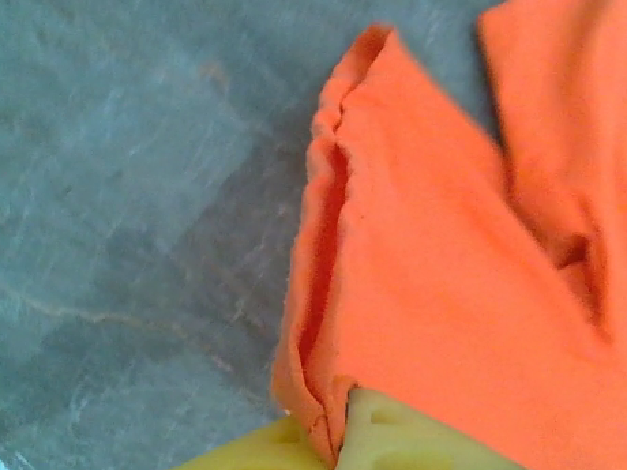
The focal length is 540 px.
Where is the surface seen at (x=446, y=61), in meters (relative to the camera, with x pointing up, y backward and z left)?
(0.106, -0.324, -0.082)

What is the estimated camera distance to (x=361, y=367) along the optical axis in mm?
281

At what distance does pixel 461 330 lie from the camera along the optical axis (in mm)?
303

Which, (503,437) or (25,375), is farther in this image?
(503,437)

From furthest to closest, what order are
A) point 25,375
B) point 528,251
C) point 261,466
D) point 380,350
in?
point 528,251 → point 380,350 → point 25,375 → point 261,466

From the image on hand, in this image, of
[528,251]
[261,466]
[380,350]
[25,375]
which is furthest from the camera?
[528,251]

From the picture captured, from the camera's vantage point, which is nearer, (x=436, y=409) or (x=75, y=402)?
(x=75, y=402)

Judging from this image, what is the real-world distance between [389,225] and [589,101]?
152 millimetres

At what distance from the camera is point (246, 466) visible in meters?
0.072

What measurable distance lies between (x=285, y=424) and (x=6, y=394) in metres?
0.216

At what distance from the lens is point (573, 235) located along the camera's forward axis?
0.314m

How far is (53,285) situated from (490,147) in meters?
0.252

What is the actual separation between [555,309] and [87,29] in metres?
0.301

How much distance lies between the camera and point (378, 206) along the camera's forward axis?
28.8cm

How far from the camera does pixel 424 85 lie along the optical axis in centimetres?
30.8

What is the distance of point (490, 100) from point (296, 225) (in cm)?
15.1

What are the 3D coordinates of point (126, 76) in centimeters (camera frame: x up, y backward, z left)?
(7.8, -26.6, 9.3)

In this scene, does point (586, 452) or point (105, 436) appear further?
point (586, 452)

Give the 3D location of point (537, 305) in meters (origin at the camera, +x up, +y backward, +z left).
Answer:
(-0.043, -0.318, -0.135)

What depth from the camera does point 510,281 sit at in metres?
0.314

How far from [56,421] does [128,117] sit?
0.487 ft

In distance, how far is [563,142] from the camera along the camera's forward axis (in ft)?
1.042

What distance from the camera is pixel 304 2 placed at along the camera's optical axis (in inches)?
11.67
